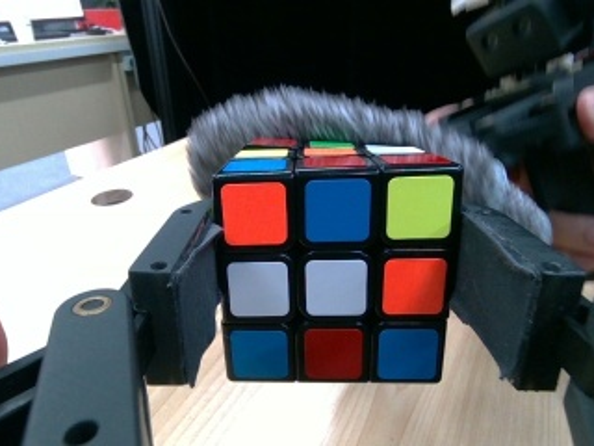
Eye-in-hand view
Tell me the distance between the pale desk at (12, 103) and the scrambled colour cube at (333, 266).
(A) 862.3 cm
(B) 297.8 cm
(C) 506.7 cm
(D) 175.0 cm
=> (D)
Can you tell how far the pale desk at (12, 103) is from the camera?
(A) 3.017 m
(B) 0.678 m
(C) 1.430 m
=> (C)
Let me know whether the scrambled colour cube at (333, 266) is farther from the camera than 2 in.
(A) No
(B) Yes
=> (B)
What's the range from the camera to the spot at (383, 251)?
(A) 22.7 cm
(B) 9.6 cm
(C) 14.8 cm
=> (B)
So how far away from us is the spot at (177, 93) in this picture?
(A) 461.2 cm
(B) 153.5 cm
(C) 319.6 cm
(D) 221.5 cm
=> (B)
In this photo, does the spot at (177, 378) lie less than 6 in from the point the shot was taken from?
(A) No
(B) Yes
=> (B)
